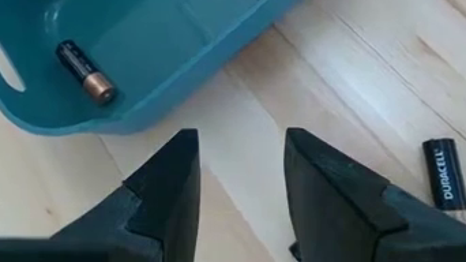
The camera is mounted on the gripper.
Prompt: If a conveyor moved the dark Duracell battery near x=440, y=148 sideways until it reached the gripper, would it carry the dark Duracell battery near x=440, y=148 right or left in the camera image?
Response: left

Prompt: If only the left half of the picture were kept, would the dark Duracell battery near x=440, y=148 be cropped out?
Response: yes

